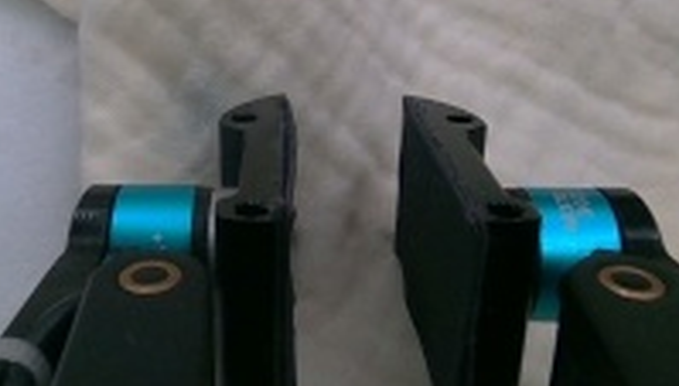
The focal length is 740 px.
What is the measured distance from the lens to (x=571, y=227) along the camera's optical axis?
0.08 metres

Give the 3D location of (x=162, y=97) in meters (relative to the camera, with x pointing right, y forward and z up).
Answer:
(-0.025, 0.102, 0.013)

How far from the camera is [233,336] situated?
0.08 metres

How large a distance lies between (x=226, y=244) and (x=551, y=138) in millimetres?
58

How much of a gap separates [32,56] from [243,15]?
41mm

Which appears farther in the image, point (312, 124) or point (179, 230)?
point (312, 124)

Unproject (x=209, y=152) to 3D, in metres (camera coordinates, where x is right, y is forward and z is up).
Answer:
(-0.018, 0.101, 0.006)

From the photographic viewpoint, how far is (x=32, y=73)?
11.8 centimetres

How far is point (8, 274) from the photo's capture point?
106mm

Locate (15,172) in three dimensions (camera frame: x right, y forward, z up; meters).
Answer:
(-0.051, 0.112, 0.003)

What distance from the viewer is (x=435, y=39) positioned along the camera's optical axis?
11.9cm

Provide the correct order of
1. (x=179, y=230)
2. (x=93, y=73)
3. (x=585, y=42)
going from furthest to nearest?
(x=585, y=42) > (x=93, y=73) > (x=179, y=230)

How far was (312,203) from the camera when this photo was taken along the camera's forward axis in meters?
0.10

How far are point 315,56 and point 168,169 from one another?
2.7 centimetres

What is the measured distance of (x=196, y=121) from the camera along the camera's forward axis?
10.3 centimetres

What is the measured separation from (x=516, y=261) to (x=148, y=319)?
0.118 ft

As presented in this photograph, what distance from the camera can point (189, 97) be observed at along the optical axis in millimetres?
103

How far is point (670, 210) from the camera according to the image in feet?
0.41

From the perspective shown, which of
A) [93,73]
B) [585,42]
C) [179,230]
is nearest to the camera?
[179,230]

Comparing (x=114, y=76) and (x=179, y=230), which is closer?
(x=179, y=230)

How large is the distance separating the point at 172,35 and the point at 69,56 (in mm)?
19

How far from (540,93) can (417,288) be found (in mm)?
41
